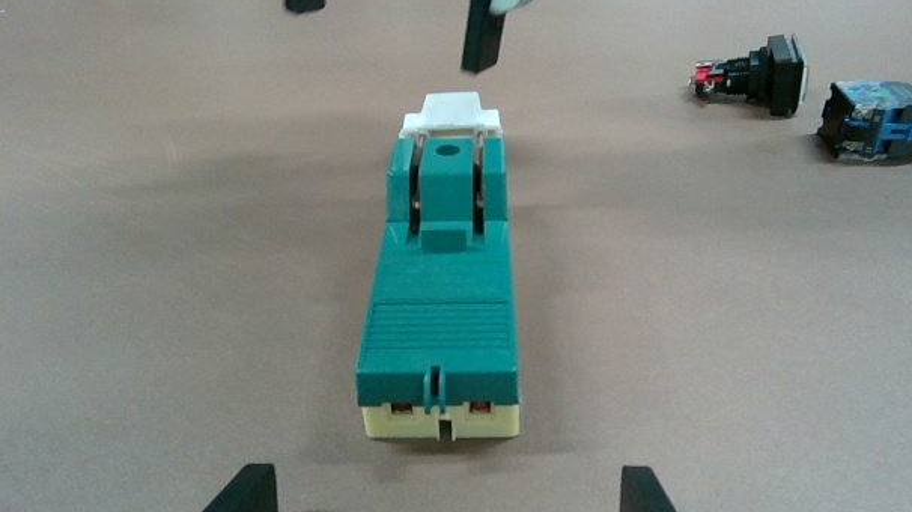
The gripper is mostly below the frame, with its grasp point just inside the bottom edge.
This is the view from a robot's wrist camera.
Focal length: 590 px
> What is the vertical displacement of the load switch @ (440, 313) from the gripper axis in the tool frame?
I'd say 5.3 centimeters up.
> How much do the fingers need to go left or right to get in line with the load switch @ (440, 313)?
0.3 centimeters left to line up with the load switch @ (440, 313).
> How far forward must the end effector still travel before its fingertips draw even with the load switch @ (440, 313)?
Roughly 0.5 centimeters.
